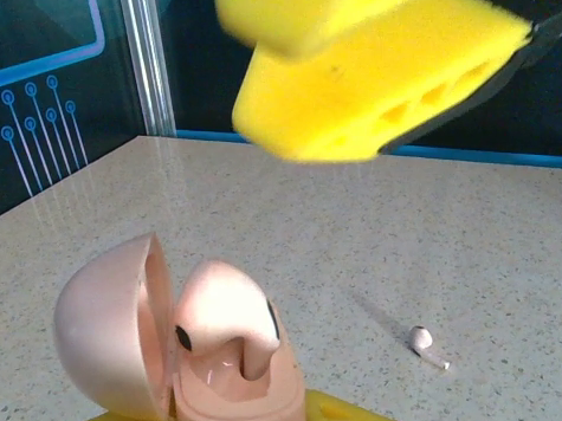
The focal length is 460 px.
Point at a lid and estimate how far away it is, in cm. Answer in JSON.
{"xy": [114, 309], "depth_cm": 6.3}
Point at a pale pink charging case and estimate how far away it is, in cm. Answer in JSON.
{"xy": [122, 355], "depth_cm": 6.0}
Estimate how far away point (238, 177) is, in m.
0.591
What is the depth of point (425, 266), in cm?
39.5
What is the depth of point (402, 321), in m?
0.342
